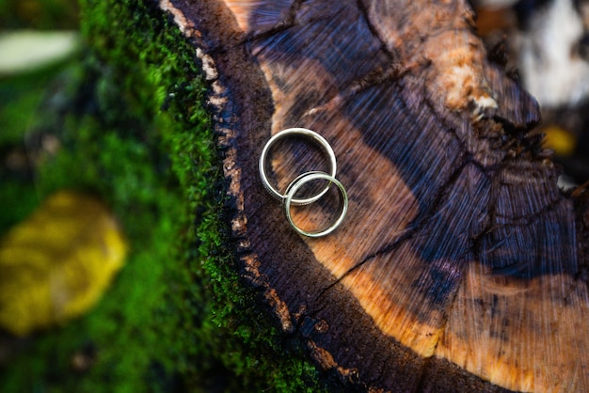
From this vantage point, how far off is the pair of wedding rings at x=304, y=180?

Approximately 161 millimetres.

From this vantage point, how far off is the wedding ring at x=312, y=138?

Approximately 166 millimetres.

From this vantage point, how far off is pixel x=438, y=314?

Approximately 158 millimetres.

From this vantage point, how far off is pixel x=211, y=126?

Approximately 163 millimetres.

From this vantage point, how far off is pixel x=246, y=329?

Approximately 168 millimetres.

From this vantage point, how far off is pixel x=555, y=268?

Approximately 164 millimetres.

